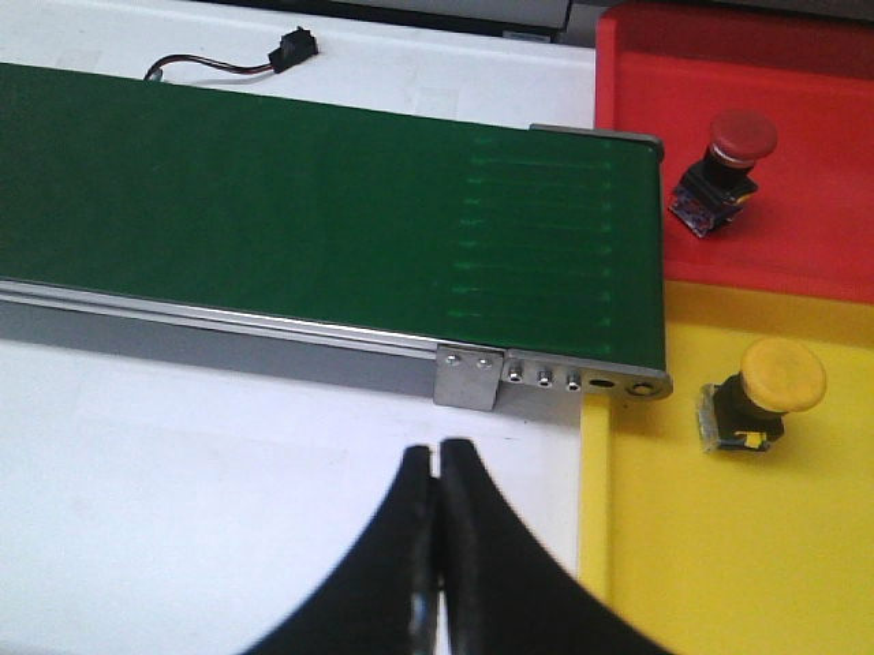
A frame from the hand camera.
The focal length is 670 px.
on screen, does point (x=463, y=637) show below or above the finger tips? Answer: below
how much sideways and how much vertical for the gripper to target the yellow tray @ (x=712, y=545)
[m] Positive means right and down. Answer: [0.138, 0.158]
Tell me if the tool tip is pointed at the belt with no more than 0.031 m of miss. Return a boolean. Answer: false
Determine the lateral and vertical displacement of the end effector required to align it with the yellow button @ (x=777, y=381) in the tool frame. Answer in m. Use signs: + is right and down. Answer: [0.156, 0.067]
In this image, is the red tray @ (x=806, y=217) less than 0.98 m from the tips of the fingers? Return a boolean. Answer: true
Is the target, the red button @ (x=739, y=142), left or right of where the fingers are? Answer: right
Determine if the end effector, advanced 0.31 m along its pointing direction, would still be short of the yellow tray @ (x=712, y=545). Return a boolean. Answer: false
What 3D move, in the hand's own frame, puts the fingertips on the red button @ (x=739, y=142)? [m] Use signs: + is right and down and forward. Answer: [0.173, -0.027, 0.292]
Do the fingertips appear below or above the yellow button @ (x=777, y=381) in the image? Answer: below
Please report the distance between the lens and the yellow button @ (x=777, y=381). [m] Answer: 0.309
